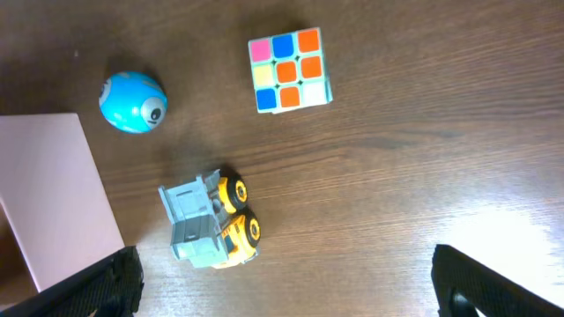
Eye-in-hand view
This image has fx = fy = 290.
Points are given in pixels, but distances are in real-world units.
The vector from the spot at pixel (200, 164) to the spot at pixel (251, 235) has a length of 3.8 inches.
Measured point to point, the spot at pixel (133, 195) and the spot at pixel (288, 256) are 7.8 inches apart.
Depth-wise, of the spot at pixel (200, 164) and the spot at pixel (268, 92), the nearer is the spot at pixel (268, 92).
